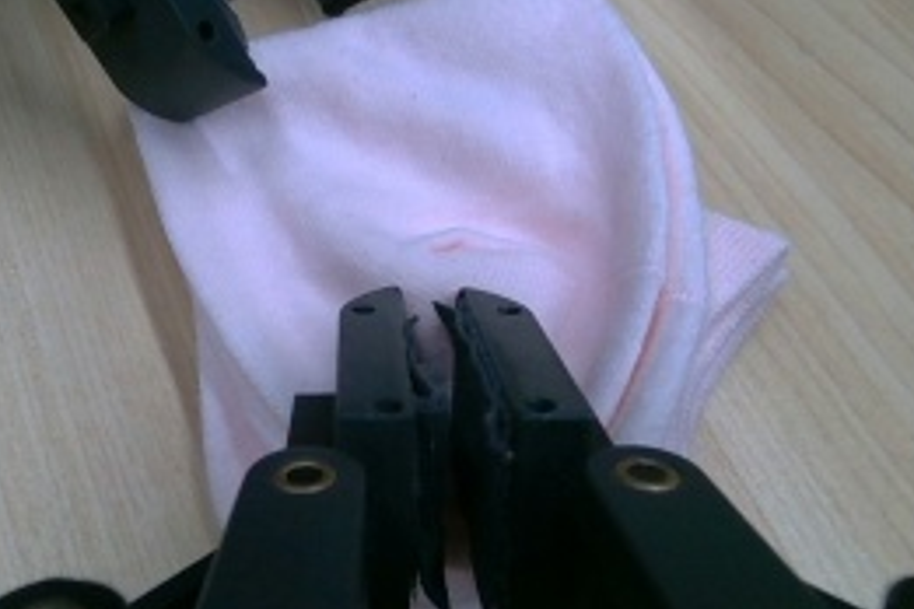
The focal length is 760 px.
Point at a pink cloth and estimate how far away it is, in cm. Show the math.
Position in the image: (453, 152)
Endpoints: (195, 292), (695, 189)
Span in pixels = sqrt((695 - 195)^2 + (292 - 189)^2) = 510 px
True span: about 6.7 cm
Distance = focal length * true span / span in pixels = 760 * 6.7 / 510 = 10.0 cm
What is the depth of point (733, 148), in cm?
15.2
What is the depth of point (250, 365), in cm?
9.6
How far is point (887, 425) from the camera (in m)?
0.13
